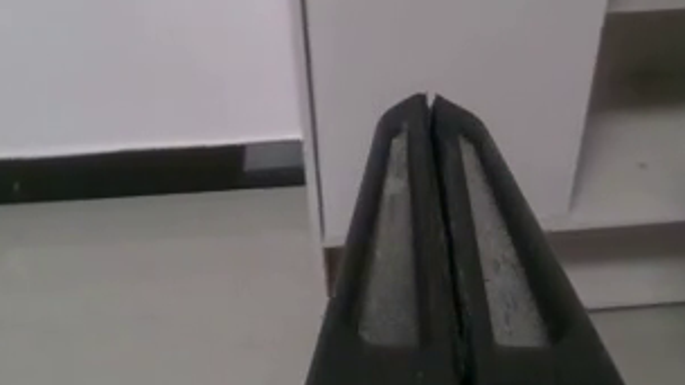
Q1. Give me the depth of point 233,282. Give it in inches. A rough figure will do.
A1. about 37 in

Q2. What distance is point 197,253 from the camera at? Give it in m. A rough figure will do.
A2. about 0.97 m

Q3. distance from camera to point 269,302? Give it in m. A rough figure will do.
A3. about 0.91 m

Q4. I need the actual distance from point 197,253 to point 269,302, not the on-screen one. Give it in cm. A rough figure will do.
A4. about 13 cm

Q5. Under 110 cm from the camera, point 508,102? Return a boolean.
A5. true

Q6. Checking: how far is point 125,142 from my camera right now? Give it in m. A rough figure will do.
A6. about 1.00 m

